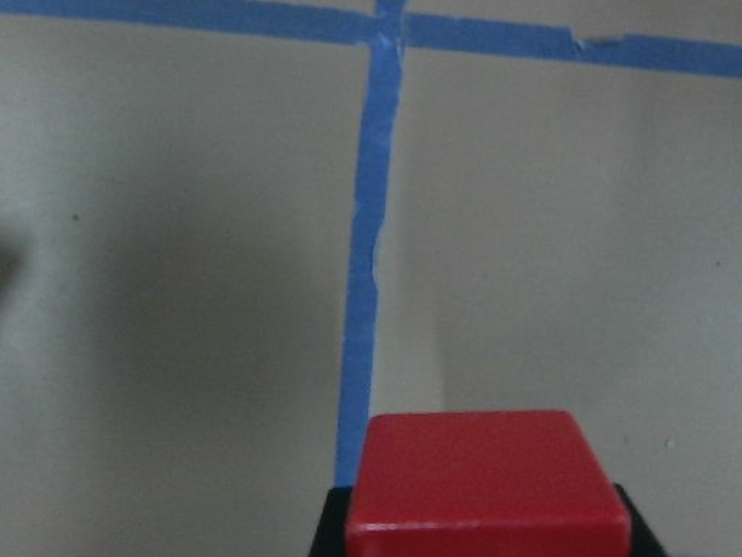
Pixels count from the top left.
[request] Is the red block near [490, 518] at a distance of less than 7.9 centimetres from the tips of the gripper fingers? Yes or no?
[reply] yes
